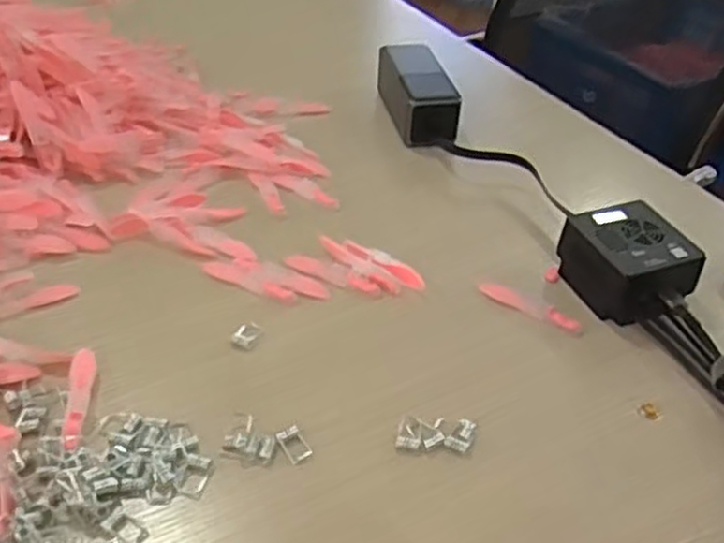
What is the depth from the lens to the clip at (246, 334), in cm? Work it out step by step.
Edges: (256, 323), (236, 348)
Physical size across the line of sight ≈ 2.1 cm
Size in the image = √((256 - 236)² + (348 - 323)²) = 32 px
Focal length ≈ 740 px
Distance from the camera = focal length · physical size / size in the image = 740 · 2.1 / 32 = 48.6 cm
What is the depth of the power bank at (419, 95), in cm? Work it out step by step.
Edges: (393, 44), (444, 145)
Physical size across the line of sight ≈ 11.1 cm
Size in the image = √((444 - 393)² + (145 - 44)²) = 113 px
Distance from the camera = focal length · physical size / size in the image = 740 · 11.1 / 113 = 72.7 cm
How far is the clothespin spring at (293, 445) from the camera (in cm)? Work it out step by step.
Edges: (283, 429), (304, 461)
Physical size across the line of sight ≈ 2.3 cm
Size in the image = √((304 - 283)² + (461 - 429)²) = 38 px
Distance from the camera = focal length · physical size / size in the image = 740 · 2.3 / 38 = 44.8 cm
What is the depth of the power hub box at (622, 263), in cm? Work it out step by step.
Edges: (557, 256), (706, 256)
Physical size across the line of sight ≈ 10.9 cm
Size in the image = 706 - 557 = 149 px
Distance from the camera = focal length · physical size / size in the image = 740 · 10.9 / 149 = 54.1 cm
